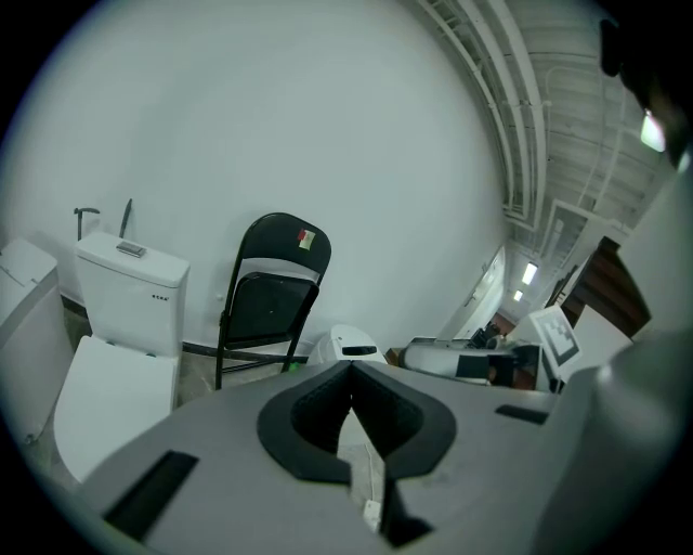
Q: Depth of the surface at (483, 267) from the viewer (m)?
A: 2.21 meters
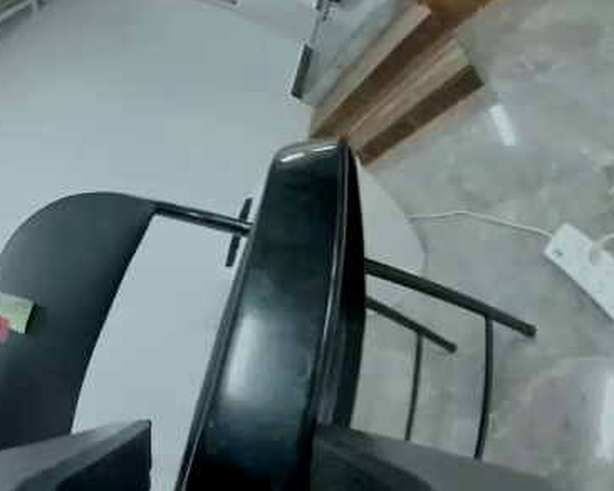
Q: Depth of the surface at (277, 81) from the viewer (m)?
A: 1.85 meters
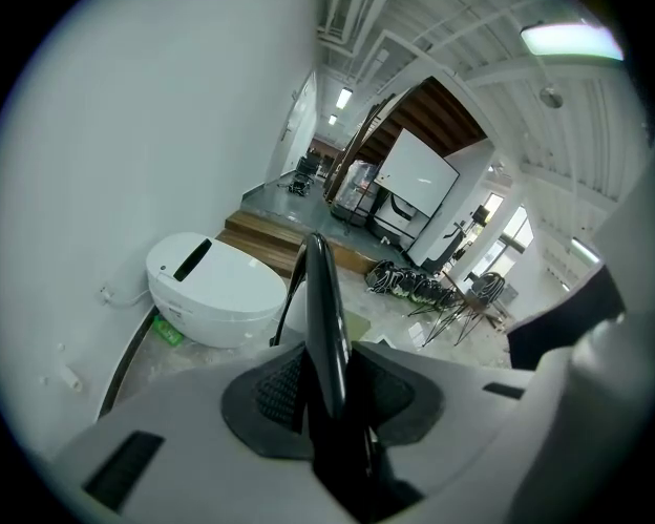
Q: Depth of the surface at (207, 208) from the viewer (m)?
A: 1.06 meters
